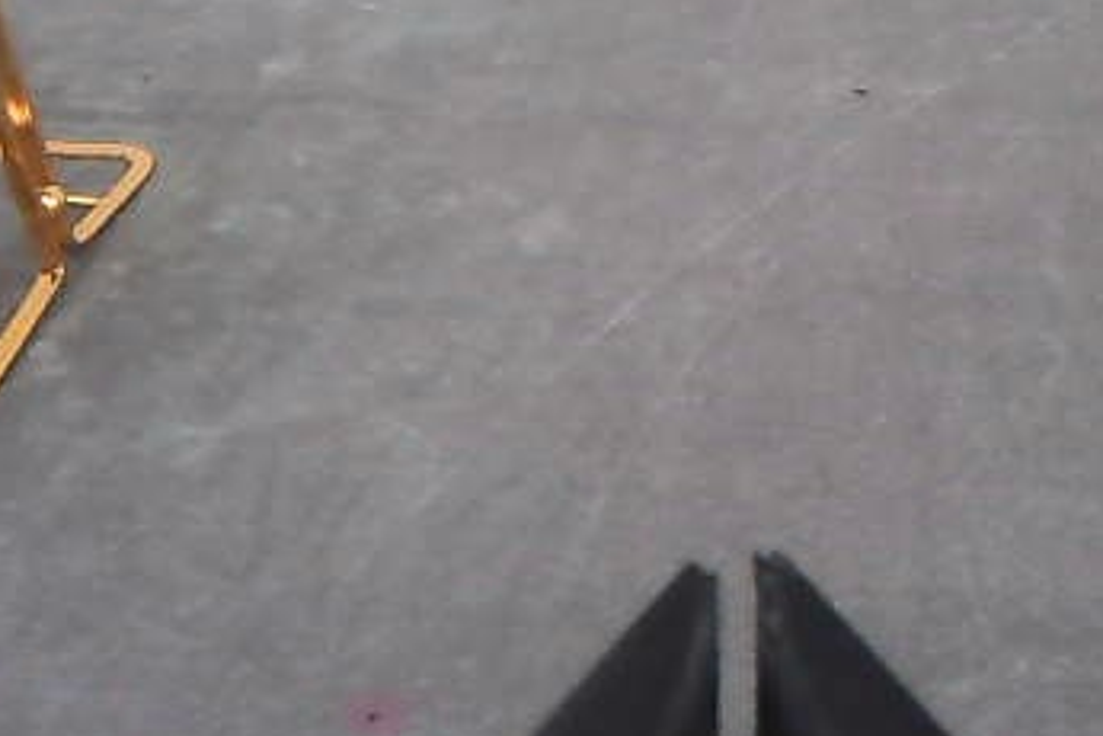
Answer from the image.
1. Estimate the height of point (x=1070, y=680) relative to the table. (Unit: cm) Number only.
0.0
